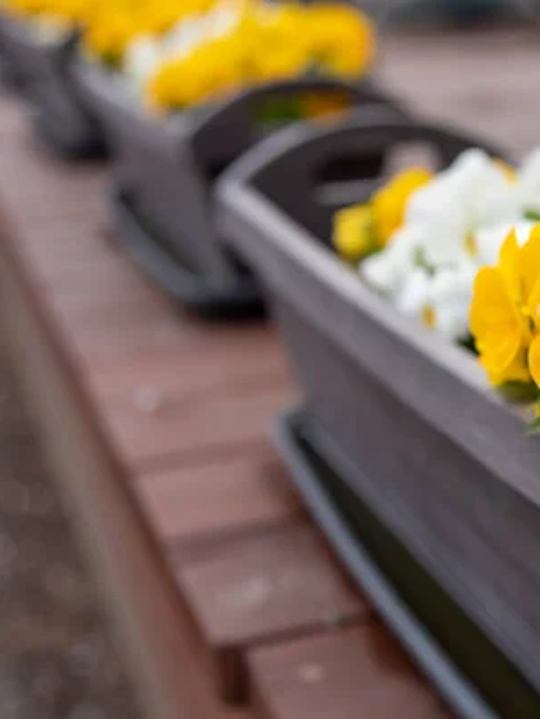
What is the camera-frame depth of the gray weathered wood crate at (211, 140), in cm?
171.2
